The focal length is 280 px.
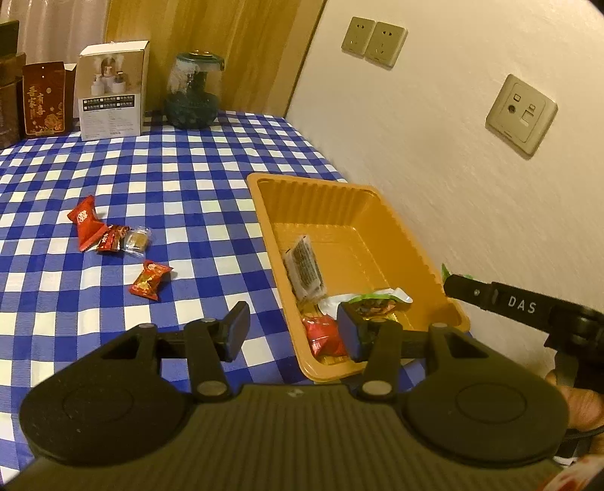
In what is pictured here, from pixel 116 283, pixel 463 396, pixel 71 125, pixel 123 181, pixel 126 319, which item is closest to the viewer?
pixel 463 396

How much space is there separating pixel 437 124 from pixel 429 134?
22 millimetres

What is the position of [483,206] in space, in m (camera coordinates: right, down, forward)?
(0.262, -0.045, 0.325)

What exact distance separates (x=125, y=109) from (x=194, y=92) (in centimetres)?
14.4

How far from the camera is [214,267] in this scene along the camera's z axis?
315mm

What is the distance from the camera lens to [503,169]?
29.0 centimetres

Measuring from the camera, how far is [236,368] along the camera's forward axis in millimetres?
235

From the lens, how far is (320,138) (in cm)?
63.6

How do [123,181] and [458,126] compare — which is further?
[123,181]

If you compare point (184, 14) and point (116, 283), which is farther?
point (184, 14)

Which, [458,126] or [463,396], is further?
[458,126]

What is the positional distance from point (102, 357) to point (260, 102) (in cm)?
74.8

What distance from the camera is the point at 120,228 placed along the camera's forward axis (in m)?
0.293

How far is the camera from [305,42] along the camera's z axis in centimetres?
60.7

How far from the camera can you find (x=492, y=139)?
29.6 centimetres

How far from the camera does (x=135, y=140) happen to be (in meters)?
0.461

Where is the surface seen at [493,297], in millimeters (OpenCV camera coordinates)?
(128, 38, 145)

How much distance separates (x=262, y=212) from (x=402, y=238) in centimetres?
19.6

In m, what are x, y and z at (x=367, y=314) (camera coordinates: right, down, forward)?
(0.085, 0.088, 0.310)

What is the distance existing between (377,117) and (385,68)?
3.94 inches

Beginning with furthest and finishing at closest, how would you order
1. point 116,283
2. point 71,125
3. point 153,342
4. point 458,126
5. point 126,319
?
point 71,125 > point 458,126 > point 116,283 > point 126,319 > point 153,342

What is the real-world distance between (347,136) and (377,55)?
0.610 feet

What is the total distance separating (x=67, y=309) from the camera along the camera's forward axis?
0.212 metres
